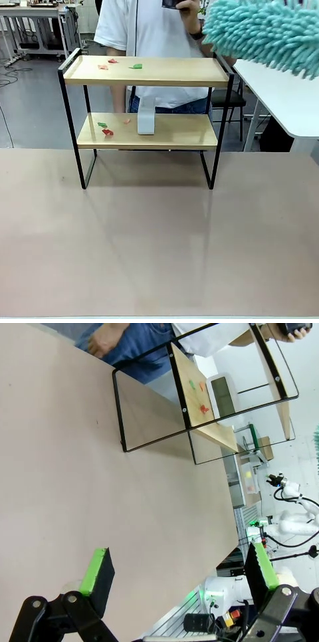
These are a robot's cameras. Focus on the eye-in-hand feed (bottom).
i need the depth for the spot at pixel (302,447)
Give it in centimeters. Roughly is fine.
309cm
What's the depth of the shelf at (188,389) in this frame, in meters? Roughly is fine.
0.46m
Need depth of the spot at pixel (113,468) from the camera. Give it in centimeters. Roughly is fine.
47cm
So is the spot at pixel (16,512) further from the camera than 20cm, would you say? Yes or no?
yes
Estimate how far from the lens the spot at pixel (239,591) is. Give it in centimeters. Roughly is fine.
94cm
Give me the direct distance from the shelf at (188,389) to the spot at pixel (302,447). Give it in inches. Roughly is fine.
132in
